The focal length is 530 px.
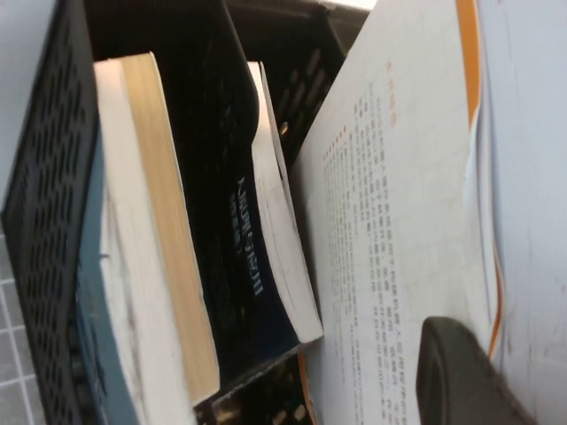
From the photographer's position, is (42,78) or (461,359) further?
(42,78)

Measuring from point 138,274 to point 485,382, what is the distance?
0.154m

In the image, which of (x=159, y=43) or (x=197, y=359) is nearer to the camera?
(x=197, y=359)

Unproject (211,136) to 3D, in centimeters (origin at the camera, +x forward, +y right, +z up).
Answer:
(32.6, -4.2, 5.1)

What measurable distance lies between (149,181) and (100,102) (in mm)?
43

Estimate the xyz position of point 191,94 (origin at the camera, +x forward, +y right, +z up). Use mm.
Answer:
(346, -57, 81)

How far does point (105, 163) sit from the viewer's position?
23.3 cm

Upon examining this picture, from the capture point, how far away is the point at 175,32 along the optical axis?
0.340 m

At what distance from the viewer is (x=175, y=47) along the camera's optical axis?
0.348 metres

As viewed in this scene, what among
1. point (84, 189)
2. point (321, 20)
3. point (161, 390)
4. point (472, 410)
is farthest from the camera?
point (321, 20)

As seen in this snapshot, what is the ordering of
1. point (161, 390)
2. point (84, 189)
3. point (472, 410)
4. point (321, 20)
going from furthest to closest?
point (321, 20)
point (84, 189)
point (161, 390)
point (472, 410)

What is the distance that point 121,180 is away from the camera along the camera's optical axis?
0.754 ft

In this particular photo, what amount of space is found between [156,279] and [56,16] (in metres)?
0.176

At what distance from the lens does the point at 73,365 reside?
0.337 meters

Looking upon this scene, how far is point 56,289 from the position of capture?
0.346 meters

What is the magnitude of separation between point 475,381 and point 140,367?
0.138 meters

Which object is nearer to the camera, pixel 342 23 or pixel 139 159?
pixel 139 159

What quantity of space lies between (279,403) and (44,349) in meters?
0.187

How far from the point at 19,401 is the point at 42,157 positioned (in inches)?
8.04

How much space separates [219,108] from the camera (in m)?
0.323

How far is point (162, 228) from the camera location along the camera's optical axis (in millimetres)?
236

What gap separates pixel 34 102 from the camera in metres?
0.348

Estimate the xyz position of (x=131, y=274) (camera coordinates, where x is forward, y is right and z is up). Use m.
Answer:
(0.208, -0.058, -0.021)
